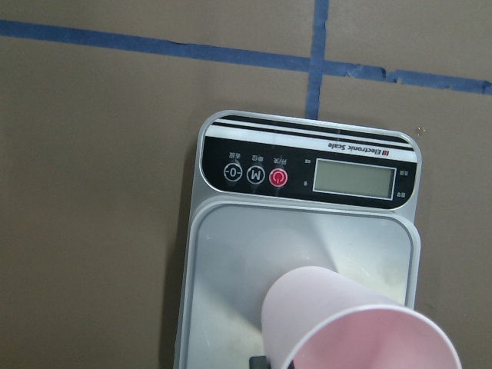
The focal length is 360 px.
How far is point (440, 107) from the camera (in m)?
0.26
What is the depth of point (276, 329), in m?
0.17
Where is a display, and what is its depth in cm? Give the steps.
Location: (335, 177)
Edge pixels: (314, 174), (394, 184)
Size in pixels = √((394 - 314)² + (184 - 174)²) = 81 px
Physical size ≈ 5.4 cm
Depth = focal length · physical size / size in pixels = 360 · 5.4 / 81 = 24.0 cm
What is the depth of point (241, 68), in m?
0.24
